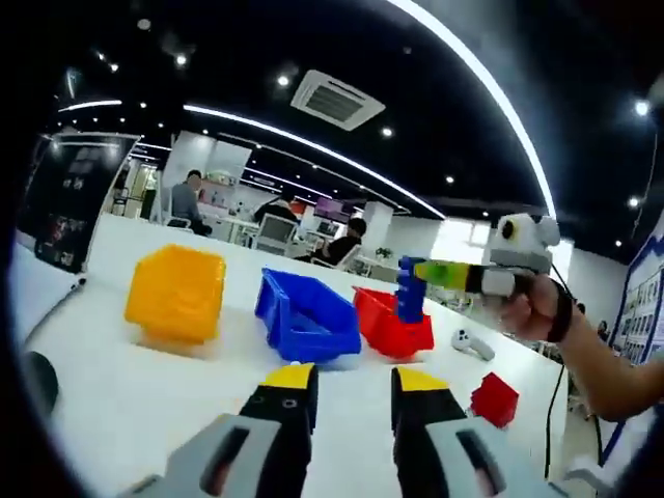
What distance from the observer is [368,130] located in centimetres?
282.1

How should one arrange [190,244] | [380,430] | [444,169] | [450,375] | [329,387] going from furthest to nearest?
[444,169] → [190,244] → [450,375] → [329,387] → [380,430]

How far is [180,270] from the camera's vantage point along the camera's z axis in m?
0.281

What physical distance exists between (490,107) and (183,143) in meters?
5.479

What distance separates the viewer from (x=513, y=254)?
19.4cm

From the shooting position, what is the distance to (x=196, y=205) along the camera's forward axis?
2.167m

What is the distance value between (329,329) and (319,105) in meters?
2.703

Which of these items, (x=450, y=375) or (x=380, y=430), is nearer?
(x=380, y=430)

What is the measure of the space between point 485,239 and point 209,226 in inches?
215.75

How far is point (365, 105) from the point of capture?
1899 millimetres

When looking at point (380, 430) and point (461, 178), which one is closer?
point (380, 430)

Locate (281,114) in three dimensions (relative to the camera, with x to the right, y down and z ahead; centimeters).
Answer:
(-101.9, -238.2, 266.5)

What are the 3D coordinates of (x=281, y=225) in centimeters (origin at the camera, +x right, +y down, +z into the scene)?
(-80.0, -52.1, 254.7)

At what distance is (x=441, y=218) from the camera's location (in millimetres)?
5306

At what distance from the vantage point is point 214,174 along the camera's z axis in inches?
118.43

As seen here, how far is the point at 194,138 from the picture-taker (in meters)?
3.272

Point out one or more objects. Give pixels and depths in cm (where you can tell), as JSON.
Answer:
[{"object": "loose red toy block", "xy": [496, 398], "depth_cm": 19.9}, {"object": "yellow bin", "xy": [177, 294]}, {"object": "blue bin", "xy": [304, 316], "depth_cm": 38.6}, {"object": "red bin", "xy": [391, 323], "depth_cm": 34.6}]

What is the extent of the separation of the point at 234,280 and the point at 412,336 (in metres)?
0.402
